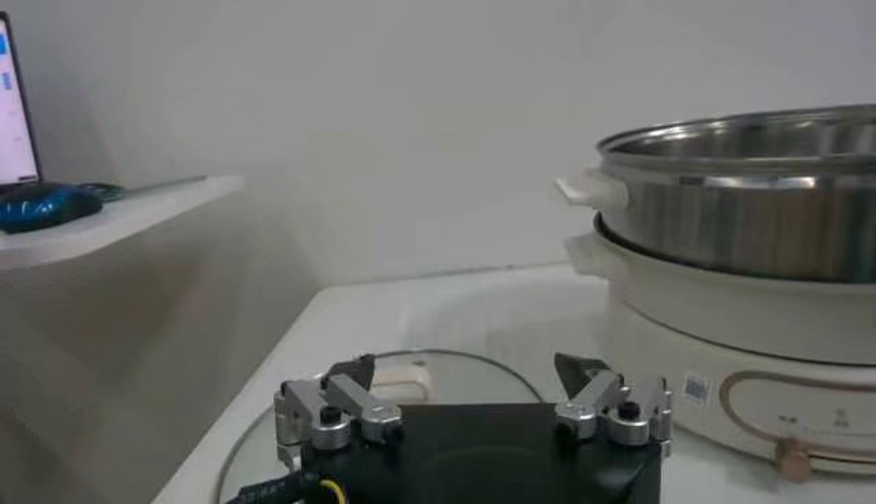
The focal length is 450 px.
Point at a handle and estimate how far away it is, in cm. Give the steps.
Pixel: (591, 189)
Opposite edges: (559, 189), (627, 189)
Span in the image = 627 - 559 = 68 px
Real span ≈ 5.4 cm
Distance = focal length × real span / span in the image = 450 × 5.4 / 68 = 35.7 cm
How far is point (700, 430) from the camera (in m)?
0.34
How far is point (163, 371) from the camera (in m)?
0.83
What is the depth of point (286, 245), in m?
0.74
